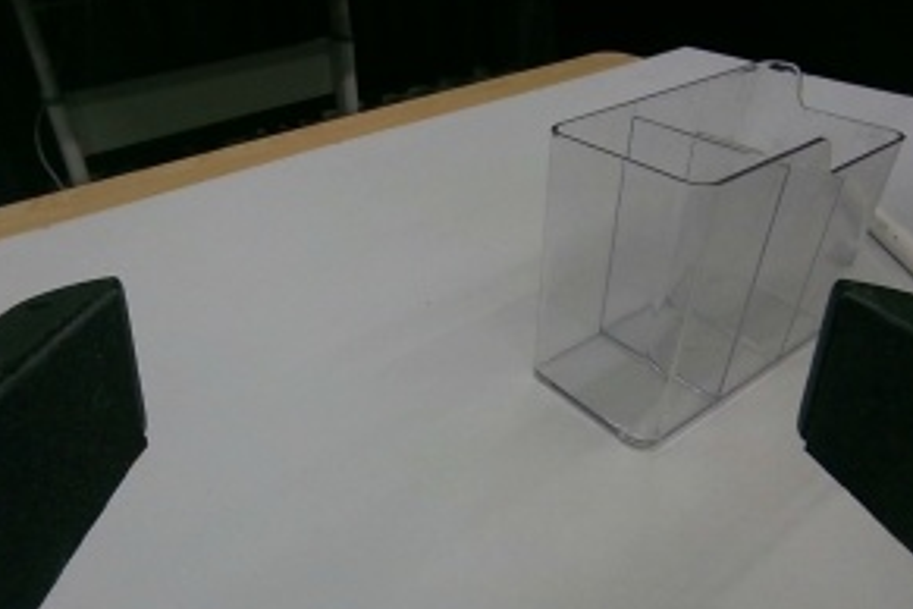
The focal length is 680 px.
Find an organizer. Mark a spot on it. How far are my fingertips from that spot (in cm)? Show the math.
Where the fingertips would meet: pixel (481, 345), depth ≈ 11.2 cm
Organizer: pixel (713, 193), depth ≈ 18.7 cm
Ahead = object depth - fingertip depth = 18.7 - 11.2 = 7.5 cm
Right of the fingertips ≈ 7.1 cm
Down from the fingertips ≈ -4.1 cm
Total distance = sqrt(ahead^2 + right^2 + down^2) = sqrt(7.5^2 + 7.1^2 + (-4.1)^2) = 11.1 cm
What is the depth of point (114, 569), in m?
0.217
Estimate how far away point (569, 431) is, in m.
0.258
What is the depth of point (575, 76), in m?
0.679
